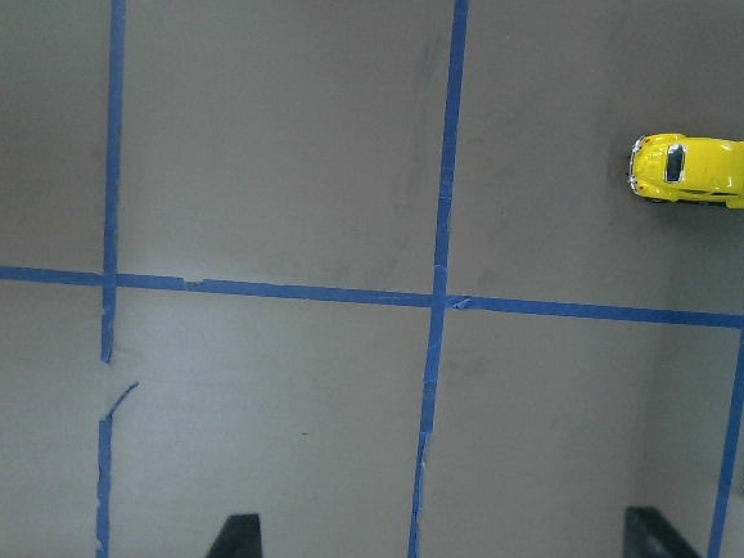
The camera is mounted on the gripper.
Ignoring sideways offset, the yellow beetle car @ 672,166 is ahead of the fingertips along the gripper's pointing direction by 26.2 cm.
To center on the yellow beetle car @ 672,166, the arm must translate right.
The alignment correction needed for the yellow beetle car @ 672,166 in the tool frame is 17.9 cm to the right and 13.3 cm up.
